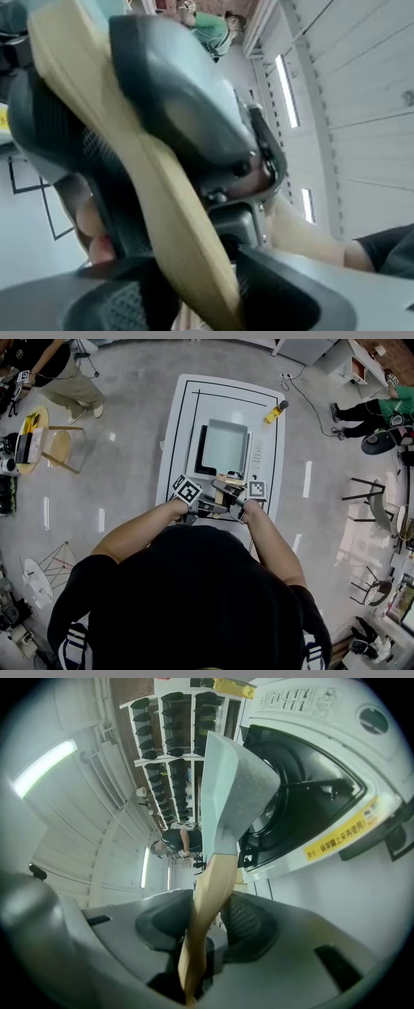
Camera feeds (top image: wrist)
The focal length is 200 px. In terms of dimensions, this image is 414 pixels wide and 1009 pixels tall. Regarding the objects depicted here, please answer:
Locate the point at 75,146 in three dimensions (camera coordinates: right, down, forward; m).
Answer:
(-0.061, -0.008, 0.083)

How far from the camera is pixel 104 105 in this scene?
6.8cm

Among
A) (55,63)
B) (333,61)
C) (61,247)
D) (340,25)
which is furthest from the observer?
(333,61)

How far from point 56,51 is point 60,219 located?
0.253 metres

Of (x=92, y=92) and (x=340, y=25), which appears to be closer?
(x=92, y=92)

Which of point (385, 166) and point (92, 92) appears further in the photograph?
point (385, 166)

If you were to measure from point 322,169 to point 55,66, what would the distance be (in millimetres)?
3101

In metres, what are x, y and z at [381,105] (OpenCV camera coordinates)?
(1.745, -0.570, 1.592)

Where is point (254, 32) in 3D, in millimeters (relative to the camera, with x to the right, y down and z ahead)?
(903, -2507, 3303)

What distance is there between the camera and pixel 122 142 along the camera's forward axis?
0.235ft

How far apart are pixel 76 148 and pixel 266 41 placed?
4412 mm

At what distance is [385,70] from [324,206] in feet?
6.763

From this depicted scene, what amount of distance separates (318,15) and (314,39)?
338 mm

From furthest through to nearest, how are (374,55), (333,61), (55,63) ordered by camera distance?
1. (333,61)
2. (374,55)
3. (55,63)

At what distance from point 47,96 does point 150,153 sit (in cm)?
5.4

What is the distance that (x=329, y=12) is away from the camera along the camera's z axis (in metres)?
1.842

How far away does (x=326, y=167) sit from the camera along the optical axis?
8.608ft

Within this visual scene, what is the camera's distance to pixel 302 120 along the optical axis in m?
3.100

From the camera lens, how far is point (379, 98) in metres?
1.585

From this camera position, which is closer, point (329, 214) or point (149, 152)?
point (149, 152)

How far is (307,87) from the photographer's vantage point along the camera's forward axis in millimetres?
2585

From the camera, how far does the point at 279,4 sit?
2537 millimetres

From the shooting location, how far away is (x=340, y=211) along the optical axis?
2639mm
